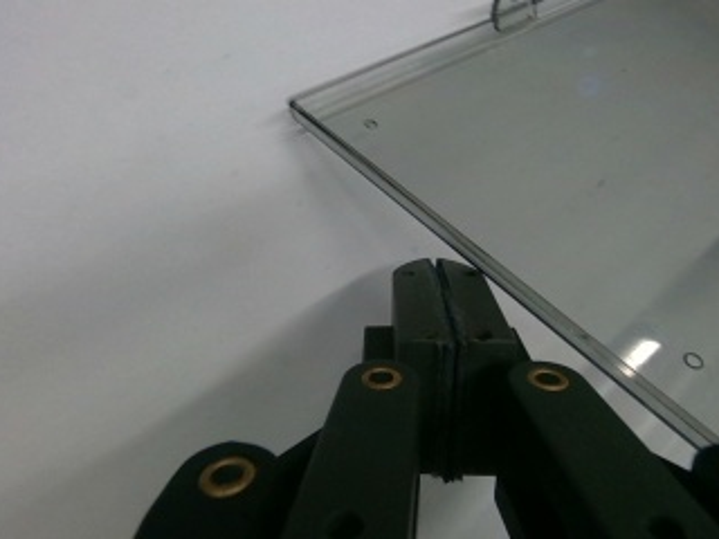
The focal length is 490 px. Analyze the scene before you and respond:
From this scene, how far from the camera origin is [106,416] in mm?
99

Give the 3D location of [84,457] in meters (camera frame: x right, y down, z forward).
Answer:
(-0.052, 0.036, 0.095)

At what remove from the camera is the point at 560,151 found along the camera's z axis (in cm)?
14.7

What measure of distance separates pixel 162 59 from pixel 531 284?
119 mm

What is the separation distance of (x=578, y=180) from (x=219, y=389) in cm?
11.5

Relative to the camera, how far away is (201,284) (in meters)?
0.114

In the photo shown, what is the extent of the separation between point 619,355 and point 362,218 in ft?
0.230

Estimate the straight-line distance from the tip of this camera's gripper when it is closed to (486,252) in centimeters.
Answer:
2.0

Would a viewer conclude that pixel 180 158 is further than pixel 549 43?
No

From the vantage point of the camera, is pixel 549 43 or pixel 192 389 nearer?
pixel 192 389

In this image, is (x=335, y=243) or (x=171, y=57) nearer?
(x=335, y=243)

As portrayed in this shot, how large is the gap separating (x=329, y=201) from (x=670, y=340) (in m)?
0.092

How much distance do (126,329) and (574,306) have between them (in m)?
0.102

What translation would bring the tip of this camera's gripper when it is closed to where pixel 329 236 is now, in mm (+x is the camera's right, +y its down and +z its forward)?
(-24, -16, 11)

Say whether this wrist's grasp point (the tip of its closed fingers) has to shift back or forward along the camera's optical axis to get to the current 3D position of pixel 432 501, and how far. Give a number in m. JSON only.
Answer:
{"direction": "back", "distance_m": 0.018}

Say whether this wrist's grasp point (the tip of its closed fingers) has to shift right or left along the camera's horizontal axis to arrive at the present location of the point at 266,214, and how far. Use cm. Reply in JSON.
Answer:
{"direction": "left", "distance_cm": 4.0}

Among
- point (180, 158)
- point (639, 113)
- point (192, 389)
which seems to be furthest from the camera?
point (639, 113)

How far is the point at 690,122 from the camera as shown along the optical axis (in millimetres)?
162

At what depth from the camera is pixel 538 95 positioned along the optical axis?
157 millimetres

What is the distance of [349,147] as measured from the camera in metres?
0.134

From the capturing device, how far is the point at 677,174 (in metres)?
0.150

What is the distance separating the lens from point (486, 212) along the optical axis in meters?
0.133

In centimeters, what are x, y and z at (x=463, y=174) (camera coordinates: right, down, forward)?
(3.0, -2.7, 13.8)

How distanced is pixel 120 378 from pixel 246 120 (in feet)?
0.242

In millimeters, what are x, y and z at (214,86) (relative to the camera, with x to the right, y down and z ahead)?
(-41, -52, 140)

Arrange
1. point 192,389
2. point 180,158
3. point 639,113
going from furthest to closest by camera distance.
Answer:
point 639,113 → point 180,158 → point 192,389

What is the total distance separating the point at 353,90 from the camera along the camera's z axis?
0.146 metres
